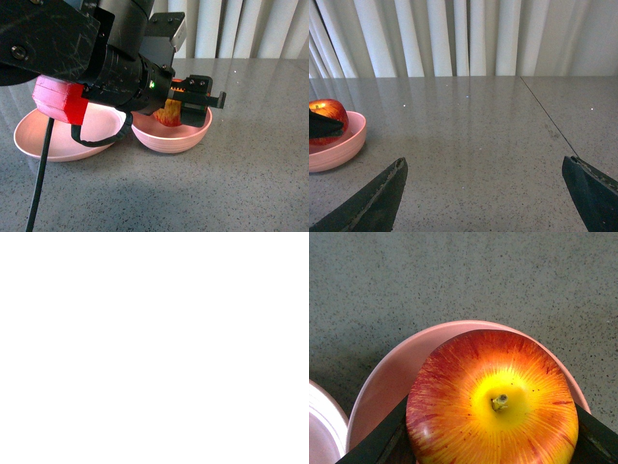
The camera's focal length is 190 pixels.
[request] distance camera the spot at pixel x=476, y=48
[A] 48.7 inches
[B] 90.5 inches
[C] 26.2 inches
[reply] C
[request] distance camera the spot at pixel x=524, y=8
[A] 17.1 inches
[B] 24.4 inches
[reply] B
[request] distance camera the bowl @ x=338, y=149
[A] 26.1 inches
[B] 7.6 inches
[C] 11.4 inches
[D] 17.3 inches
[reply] C
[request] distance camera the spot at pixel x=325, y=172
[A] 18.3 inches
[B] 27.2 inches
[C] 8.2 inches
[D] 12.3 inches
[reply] D
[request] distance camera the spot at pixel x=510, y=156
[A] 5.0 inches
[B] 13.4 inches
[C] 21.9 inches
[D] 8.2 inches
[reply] B
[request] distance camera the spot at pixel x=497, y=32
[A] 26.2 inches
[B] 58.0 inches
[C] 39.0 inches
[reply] A
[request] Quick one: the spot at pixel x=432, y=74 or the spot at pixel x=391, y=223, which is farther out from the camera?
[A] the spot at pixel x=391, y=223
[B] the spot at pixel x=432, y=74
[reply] B
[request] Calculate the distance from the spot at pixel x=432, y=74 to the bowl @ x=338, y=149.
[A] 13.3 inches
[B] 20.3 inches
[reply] B
